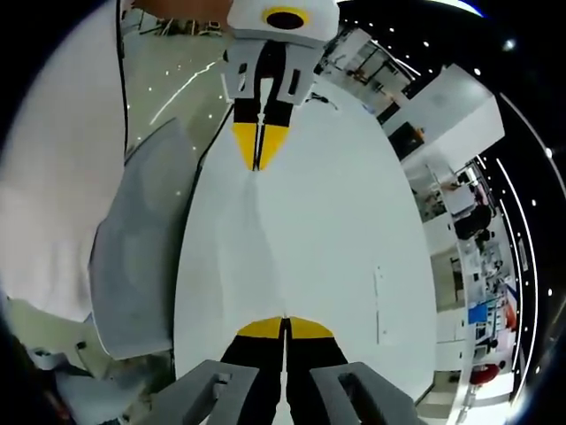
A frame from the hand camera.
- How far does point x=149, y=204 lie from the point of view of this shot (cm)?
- 28.7 centimetres
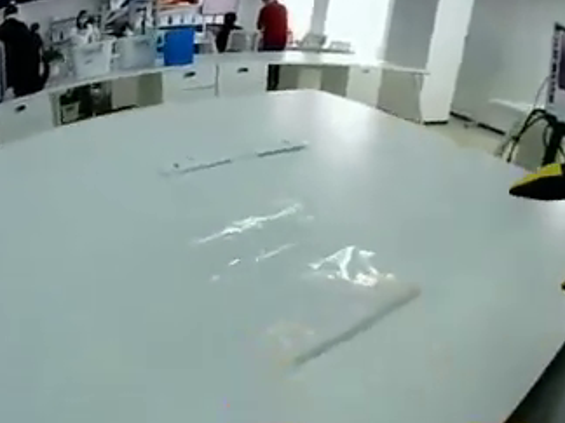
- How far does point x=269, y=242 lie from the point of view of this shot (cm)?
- 42.3 centimetres
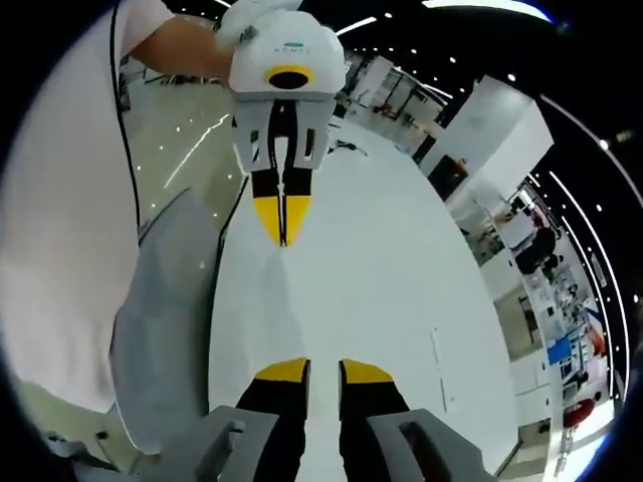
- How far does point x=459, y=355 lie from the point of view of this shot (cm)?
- 53.4 centimetres
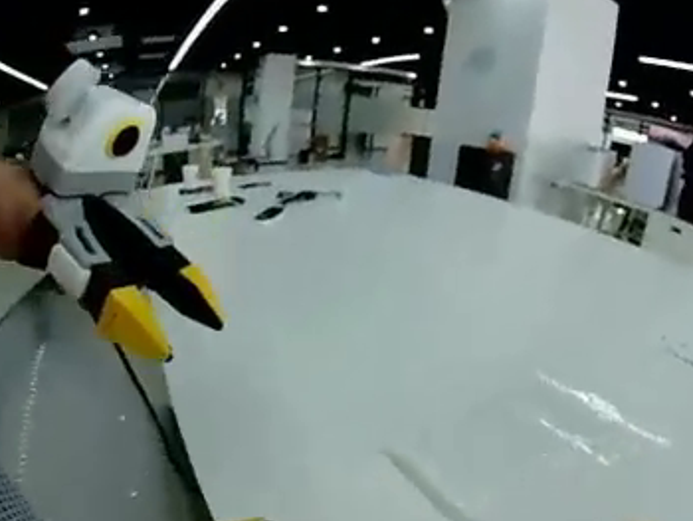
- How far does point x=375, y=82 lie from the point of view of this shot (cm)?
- 637.2 centimetres
